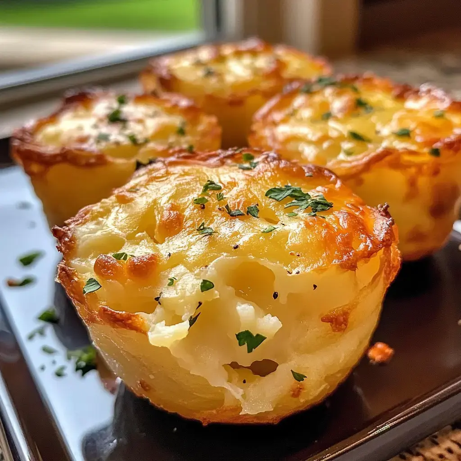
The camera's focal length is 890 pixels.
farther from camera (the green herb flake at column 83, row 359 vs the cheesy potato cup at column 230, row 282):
green herb flake
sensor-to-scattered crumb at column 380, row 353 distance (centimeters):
20.1
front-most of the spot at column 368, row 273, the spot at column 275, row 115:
spot at column 368, row 273
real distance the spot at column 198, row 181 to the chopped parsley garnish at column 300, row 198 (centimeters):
2.4
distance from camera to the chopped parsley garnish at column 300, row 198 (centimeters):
19.0
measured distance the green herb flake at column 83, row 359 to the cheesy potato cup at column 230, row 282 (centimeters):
4.8
